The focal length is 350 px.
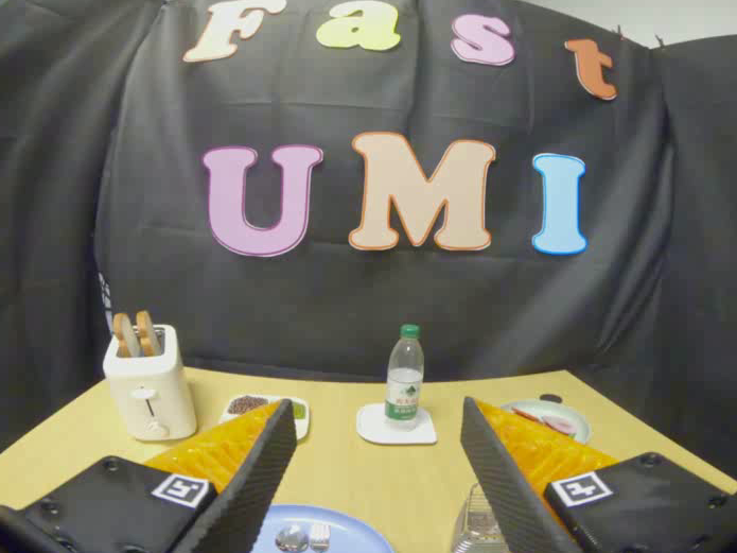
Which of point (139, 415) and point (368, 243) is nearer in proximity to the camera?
point (139, 415)

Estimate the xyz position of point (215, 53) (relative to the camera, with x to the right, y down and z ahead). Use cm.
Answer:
(-44.5, -71.0, 71.1)

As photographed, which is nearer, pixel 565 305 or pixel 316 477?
pixel 316 477

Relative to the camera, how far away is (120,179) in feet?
2.50

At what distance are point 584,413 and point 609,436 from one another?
10.4 centimetres

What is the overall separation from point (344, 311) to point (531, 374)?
0.55 m

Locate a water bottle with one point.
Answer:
[404, 379]

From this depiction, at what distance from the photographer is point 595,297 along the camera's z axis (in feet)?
2.66

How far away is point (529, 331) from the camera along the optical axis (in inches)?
33.03

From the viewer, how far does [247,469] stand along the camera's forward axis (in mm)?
85

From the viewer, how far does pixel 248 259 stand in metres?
0.81

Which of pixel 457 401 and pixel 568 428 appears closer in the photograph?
pixel 568 428

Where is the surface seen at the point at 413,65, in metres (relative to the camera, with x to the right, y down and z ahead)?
(0.106, -0.625, 0.737)

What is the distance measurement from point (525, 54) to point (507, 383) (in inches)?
41.03

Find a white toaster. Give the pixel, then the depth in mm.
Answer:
(150, 392), 407 mm

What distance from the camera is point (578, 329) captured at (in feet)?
2.73

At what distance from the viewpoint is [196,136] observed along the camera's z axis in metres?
0.76

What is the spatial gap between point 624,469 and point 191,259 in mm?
918

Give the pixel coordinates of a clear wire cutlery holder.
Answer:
[478,526]

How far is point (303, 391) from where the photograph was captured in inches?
27.52
